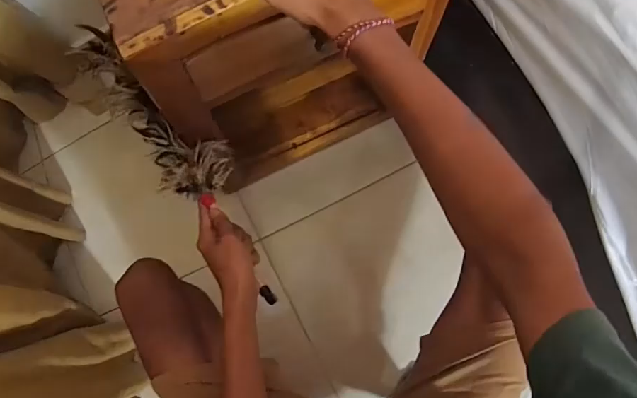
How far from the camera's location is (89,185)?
33.76 inches

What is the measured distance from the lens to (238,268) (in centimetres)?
50.9

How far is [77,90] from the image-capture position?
34.93 inches

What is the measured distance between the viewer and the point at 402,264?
866mm

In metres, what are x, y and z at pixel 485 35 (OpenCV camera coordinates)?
(0.267, -0.253, 0.612)

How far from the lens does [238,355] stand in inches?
18.51

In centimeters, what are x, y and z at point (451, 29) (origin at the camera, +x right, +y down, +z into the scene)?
(24.1, -29.7, 70.6)

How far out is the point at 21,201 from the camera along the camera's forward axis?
652mm

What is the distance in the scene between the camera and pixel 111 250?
833 millimetres

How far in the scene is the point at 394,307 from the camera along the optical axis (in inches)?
33.19

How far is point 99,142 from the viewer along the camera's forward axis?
0.89 meters

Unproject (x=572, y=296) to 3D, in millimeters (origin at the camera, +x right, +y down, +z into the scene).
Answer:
(180, 68, 263)
